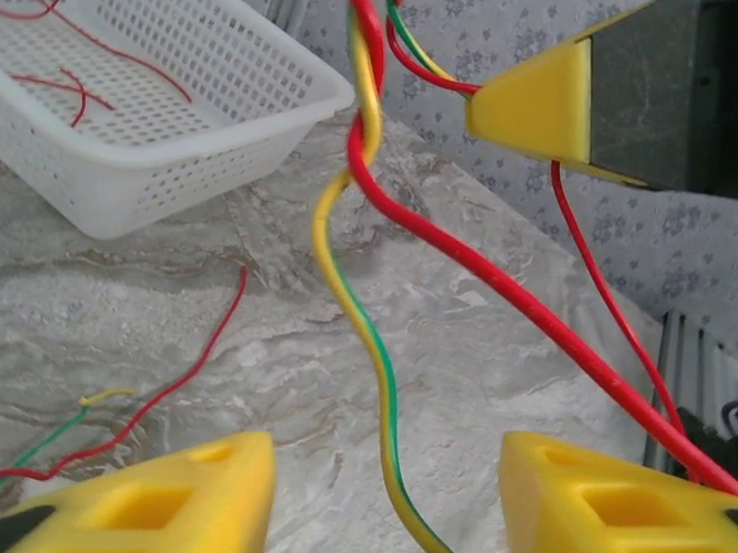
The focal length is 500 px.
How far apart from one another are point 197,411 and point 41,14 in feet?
1.40

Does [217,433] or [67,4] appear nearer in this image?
[217,433]

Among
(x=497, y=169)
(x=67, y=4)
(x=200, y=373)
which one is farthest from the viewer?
(x=497, y=169)

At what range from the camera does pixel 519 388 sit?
1.390ft

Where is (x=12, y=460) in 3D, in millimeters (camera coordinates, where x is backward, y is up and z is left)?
(-237, -86, 167)

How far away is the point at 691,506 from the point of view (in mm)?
63

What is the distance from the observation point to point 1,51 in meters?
0.42

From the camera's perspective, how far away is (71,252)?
0.33 metres

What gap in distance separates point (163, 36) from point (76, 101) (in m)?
0.12

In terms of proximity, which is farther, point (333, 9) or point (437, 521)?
point (333, 9)

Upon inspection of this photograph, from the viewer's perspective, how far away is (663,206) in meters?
0.63

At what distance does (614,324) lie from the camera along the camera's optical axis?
57.0 centimetres

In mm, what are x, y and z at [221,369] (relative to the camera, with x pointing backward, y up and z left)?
(-316, -58, 92)

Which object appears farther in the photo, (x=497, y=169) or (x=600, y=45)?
(x=497, y=169)

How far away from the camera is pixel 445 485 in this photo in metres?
0.33

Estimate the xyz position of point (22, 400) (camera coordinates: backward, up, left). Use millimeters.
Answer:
(-255, -62, 175)

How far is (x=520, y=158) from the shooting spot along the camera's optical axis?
0.70 metres

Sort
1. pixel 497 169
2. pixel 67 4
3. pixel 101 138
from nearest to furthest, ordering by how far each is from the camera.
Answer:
pixel 101 138, pixel 67 4, pixel 497 169

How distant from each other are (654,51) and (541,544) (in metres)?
0.14

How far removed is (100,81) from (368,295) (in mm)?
311

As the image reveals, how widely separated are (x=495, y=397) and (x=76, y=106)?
418 mm

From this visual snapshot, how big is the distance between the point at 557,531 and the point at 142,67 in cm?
55.5

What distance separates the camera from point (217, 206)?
0.42 m
